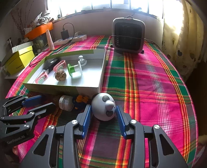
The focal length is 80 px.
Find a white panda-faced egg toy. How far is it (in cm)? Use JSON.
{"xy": [103, 106], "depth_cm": 10.7}
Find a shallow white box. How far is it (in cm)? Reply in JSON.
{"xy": [102, 72], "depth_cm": 14.8}
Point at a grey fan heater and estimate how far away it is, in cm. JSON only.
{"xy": [128, 34], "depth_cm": 21.2}
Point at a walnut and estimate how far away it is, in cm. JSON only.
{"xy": [60, 75], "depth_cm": 16.7}
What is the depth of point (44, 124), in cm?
11.3
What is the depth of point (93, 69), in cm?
20.6
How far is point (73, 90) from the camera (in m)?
0.13
